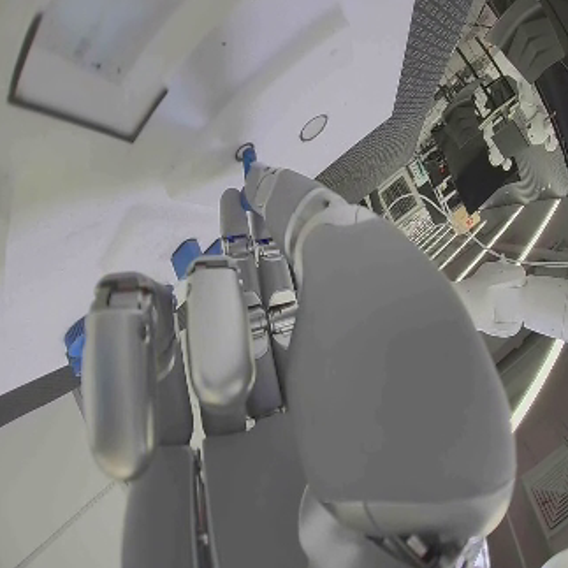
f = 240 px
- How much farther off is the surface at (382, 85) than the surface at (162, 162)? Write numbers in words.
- four centimetres
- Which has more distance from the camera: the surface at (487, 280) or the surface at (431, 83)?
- the surface at (487, 280)
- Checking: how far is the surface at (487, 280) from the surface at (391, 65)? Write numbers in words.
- thirty-seven centimetres
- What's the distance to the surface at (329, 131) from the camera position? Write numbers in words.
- sixteen centimetres
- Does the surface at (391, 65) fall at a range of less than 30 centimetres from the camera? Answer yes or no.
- yes
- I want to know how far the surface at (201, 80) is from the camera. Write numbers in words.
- eight centimetres
